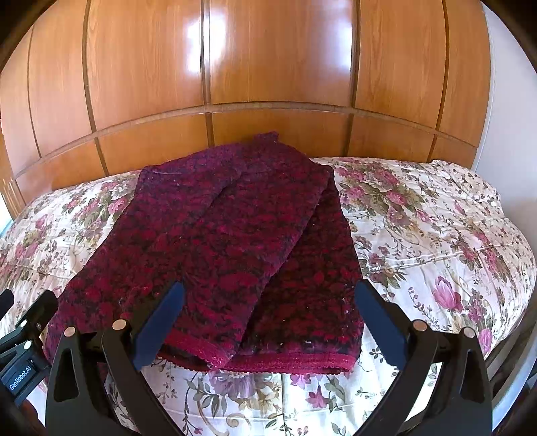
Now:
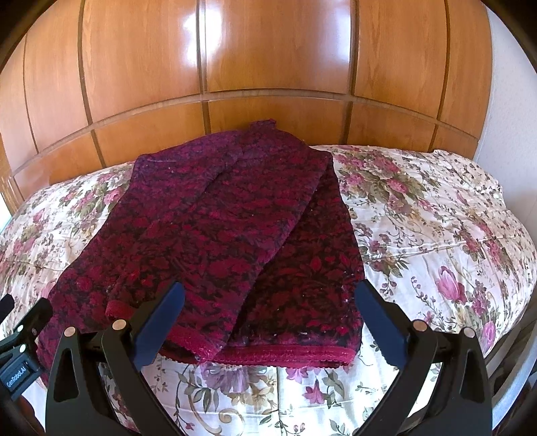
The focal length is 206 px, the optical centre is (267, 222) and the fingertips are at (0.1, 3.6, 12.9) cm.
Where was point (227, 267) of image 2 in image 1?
[236, 281]
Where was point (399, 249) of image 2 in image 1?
[398, 260]
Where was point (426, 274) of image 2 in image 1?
[423, 284]
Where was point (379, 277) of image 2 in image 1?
[377, 288]
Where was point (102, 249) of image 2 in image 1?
[110, 259]
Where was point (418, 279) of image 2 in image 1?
[415, 289]
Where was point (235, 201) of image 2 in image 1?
[240, 216]
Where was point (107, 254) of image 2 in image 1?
[115, 265]
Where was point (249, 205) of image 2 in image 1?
[254, 220]
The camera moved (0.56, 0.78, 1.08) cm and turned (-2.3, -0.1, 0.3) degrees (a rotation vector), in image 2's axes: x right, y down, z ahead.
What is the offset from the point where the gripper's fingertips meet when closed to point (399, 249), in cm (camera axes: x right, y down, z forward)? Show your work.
In image 1: (398, 260)
Lens distortion: too large to triangulate
Depth ≈ 26.3 cm
Right of the camera ≈ 20.0 cm
Down from the camera ≈ 3.9 cm
Offset = (right, down, depth) - fingertips = (20.0, 3.9, 26.3) - (0.1, 3.6, 12.9) = (19.9, 0.3, 13.4) cm
Between the fingers? no
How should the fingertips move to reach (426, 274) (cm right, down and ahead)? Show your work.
In image 1: (423, 284)
Lens distortion: too large to triangulate
Depth ≈ 22.4 cm
Right of the camera ≈ 22.9 cm
Down from the camera ≈ 7.4 cm
Offset = (right, down, depth) - fingertips = (22.9, 7.4, 22.4) - (0.1, 3.6, 12.9) = (22.8, 3.8, 9.5) cm
Between the fingers? no
